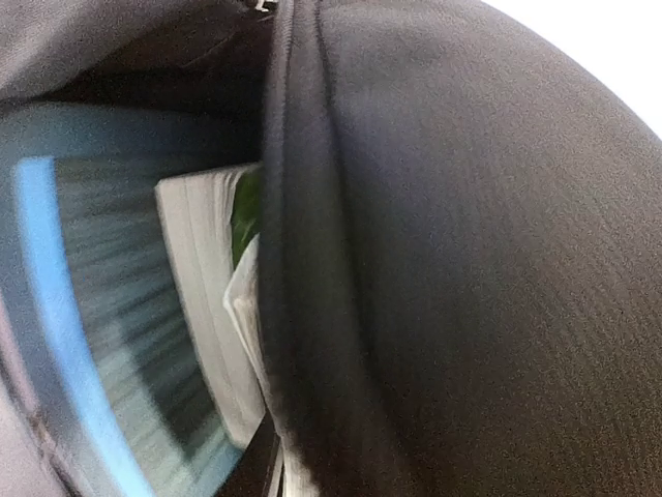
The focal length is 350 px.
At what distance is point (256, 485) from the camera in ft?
0.190
